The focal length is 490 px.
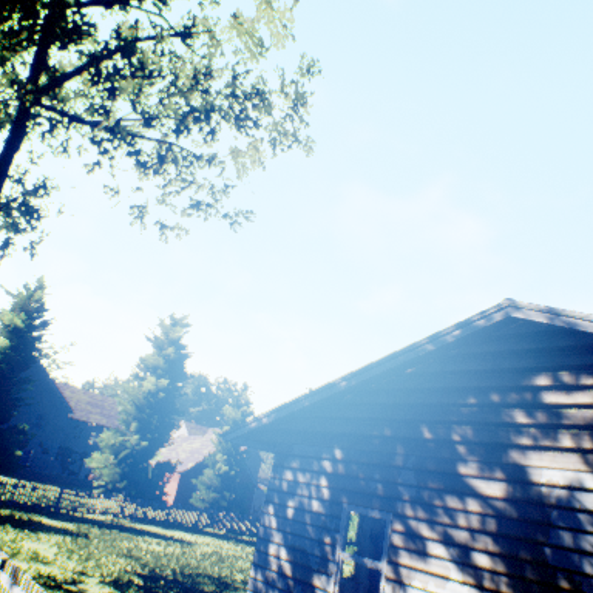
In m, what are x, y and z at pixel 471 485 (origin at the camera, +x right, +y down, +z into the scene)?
(2.55, 2.77, 7.09)

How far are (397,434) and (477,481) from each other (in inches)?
62.6

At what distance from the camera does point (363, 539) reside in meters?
11.5

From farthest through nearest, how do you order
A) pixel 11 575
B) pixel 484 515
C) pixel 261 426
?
pixel 261 426 → pixel 11 575 → pixel 484 515

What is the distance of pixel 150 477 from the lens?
3150 cm

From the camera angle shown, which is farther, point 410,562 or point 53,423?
point 53,423

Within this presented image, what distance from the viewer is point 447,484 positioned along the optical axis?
24.1 feet

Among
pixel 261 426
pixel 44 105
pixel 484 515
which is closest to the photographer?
pixel 484 515

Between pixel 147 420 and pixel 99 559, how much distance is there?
52.4 ft

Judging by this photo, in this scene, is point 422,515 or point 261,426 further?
point 261,426

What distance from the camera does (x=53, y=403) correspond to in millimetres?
50911

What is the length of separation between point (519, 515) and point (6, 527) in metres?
20.1

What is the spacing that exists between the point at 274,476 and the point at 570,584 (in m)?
5.65

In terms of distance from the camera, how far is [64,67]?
19.5 m

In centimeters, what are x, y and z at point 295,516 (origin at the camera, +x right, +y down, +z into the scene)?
(-1, 418, 919)

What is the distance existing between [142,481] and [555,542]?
97.4ft

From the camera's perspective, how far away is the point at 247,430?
10381 millimetres

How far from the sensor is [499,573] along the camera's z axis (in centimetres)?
636

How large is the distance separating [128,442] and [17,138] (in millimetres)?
21539

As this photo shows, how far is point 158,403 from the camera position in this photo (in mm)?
32928

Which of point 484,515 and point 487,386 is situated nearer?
point 484,515

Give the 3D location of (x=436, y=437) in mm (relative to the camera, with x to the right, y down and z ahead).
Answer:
(2226, 2274, 7795)

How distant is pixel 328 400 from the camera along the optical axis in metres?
9.61
